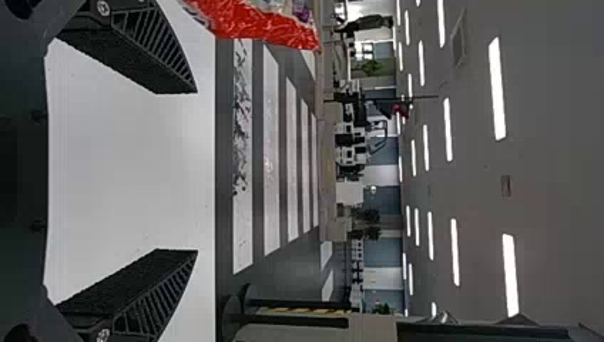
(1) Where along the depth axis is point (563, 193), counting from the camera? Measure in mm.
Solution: 2614 mm
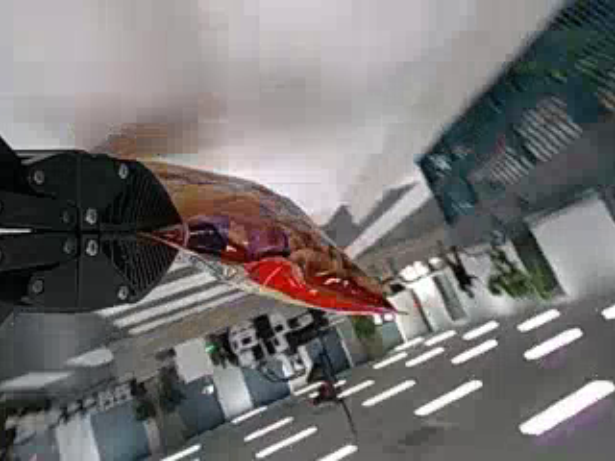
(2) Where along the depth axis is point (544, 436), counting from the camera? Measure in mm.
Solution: 4179 mm
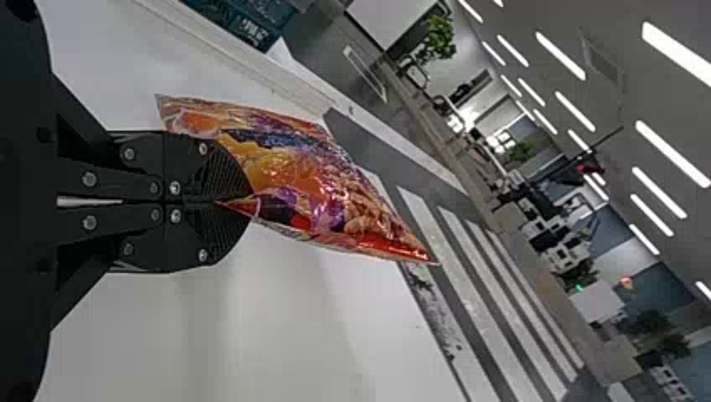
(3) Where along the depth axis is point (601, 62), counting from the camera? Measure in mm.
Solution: 4994 mm
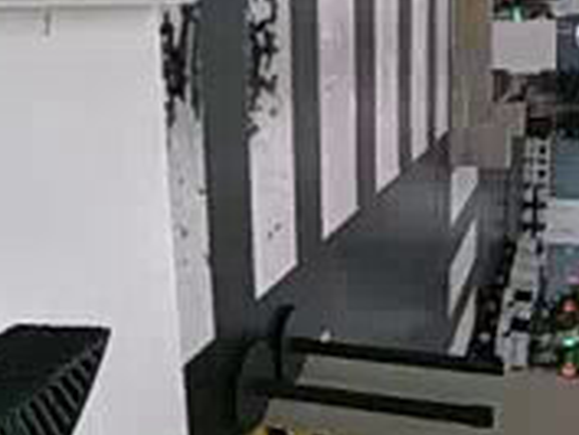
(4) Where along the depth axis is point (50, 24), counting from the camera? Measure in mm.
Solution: 502 mm
